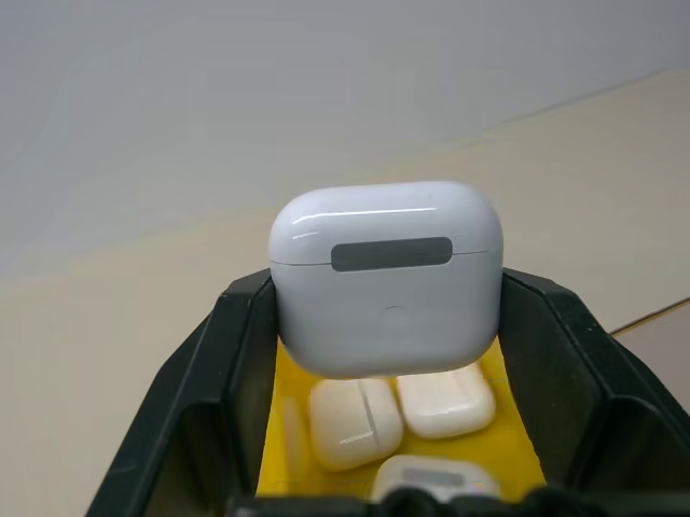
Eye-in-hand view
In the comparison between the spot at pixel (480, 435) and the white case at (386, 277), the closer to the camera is the white case at (386, 277).
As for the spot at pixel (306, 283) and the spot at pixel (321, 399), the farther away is the spot at pixel (321, 399).
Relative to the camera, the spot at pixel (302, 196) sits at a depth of 9.0 centimetres.
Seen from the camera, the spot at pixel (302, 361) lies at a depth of 9.3 centimetres.
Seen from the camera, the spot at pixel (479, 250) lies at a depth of 8.4 centimetres.
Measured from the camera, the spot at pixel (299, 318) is 8.9 centimetres away.
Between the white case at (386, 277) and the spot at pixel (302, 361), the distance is 2.7 centimetres.
